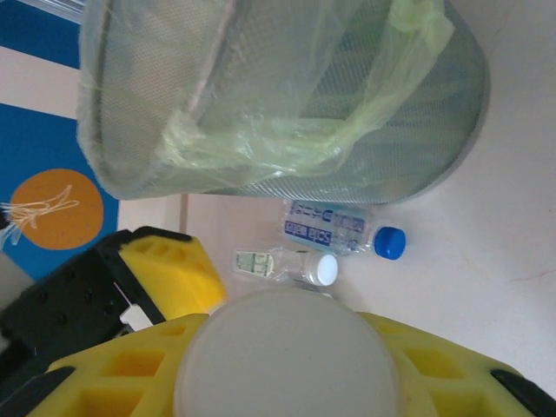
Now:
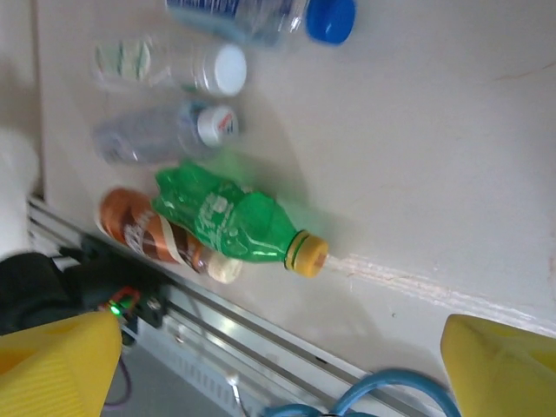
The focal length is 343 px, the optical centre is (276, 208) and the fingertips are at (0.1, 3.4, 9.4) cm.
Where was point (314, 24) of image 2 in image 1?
[379, 250]
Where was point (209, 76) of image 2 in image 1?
[313, 275]
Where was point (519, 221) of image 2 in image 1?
out of view
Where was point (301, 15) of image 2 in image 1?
[370, 243]
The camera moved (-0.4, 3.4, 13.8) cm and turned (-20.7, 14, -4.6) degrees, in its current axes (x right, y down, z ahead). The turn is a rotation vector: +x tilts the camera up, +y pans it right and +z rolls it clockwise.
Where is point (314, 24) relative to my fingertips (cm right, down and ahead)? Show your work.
Match in image 1: (379, 250)
Lens distortion: small
With the camera's turn undone = (379, 250) rotated by (20.7, -14, 4.6) degrees = (294, 129)
Parallax in y = 129 − 24 = 105 px
Pixels from centre = 129 − 208 = -79 px
Depth = (focal length × move down − pixels from centre × move ahead) ÷ parallax = (343 × 3.4 − (-79) × 13.8) ÷ 105 = (1166.2 − (-1090.2)) ÷ 105 = 2256.4 ÷ 105 = 21.5 cm
Right of the camera = (x − centre x) × depth ÷ focal length = (314 − 276) × 21.5 ÷ 343 = 2.4 cm
Down from the camera = (y − centre y) × depth ÷ focal length = (24 − 208) × 21.5 ÷ 343 = -11.5 cm
From the fingertips = (right, down, depth) − fingertips = (2.4, -11.5, 21.5) − (0.1, 3.4, 9.4) = (2.3, -14.9, 12.1) cm
Between the fingers? no
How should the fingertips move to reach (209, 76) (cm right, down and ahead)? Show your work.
Match in image 1: (313, 275)
Lens distortion: small
With the camera's turn undone = (313, 275) rotated by (20.7, -14, 4.6) degrees = (227, 149)
Parallax in y = 149 − 76 = 73 px
Pixels from centre = 149 − 208 = -59 px
Depth = (focal length × move down − pixels from centre × move ahead) ÷ parallax = (343 × 3.4 − (-59) × 13.8) ÷ 73 = (1166.2 − (-814.2)) ÷ 73 = 1980.4 ÷ 73 = 27.1 cm
Right of the camera = (x − centre x) × depth ÷ focal length = (209 − 276) × 27.1 ÷ 343 = -5.3 cm
Down from the camera = (y − centre y) × depth ÷ focal length = (76 − 208) × 27.1 ÷ 343 = -10.4 cm
From the fingertips = (right, down, depth) − fingertips = (-5.3, -10.4, 27.1) − (0.1, 3.4, 9.4) = (-5.4, -13.8, 17.7) cm
Between the fingers? no
